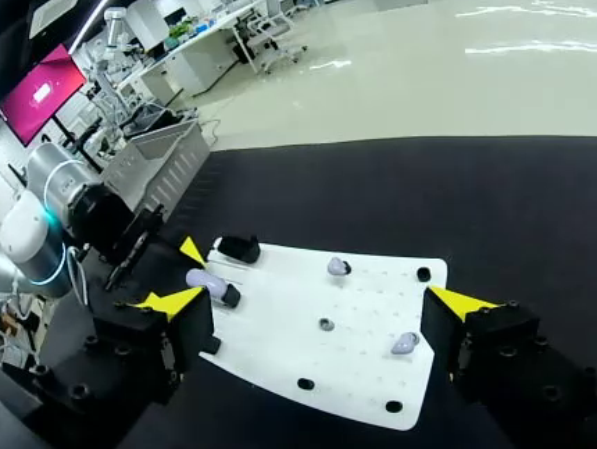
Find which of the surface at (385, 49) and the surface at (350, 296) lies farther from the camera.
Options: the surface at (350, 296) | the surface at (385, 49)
the surface at (385, 49)
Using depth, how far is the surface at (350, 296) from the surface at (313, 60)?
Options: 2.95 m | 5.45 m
2.95 m
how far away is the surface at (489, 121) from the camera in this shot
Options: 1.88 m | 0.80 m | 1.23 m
1.23 m
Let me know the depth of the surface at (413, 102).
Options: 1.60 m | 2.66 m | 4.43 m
1.60 m
